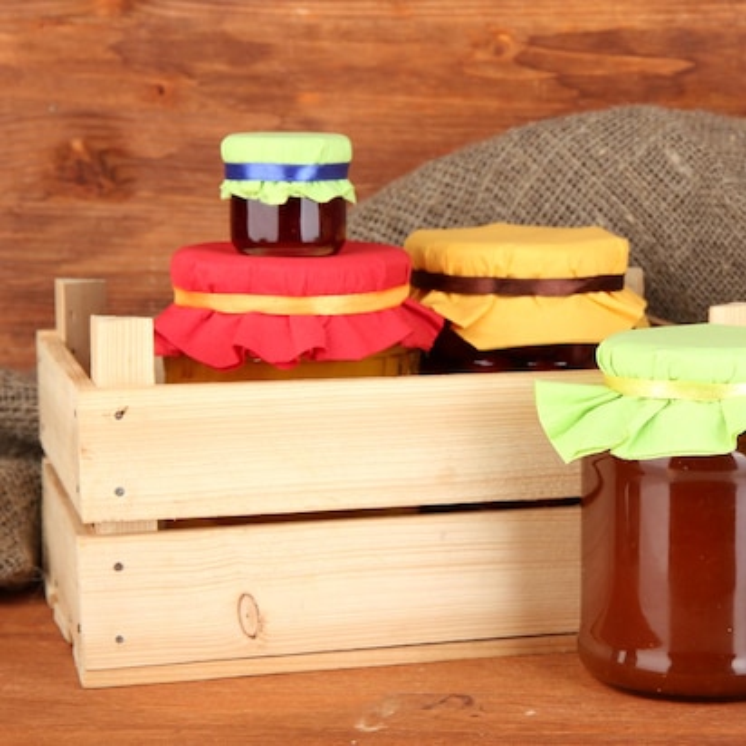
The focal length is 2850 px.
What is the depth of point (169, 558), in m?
1.056
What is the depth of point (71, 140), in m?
1.384
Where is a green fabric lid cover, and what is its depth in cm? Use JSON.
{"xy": [692, 397], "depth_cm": 99.7}
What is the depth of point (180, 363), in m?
1.096
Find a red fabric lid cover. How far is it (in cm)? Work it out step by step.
Location: (288, 328)
Opposite edges: (154, 321), (437, 314)
Apparent size = sqrt((437 - 154)^2 + (321 - 314)^2) = 283 px
Physical size: about 10.6 cm
Depth = focal length * physical size / apparent size = 2850 * 10.6 / 283 = 106.7 cm
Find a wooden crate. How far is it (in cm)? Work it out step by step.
Location: (292, 515)
Opposite edges: (47, 482), (574, 547)
Apparent size = sqrt((574 - 47)^2 + (547 - 482)^2) = 531 px
Physical size: about 19.9 cm
Depth = focal length * physical size / apparent size = 2850 * 19.9 / 531 = 106.8 cm
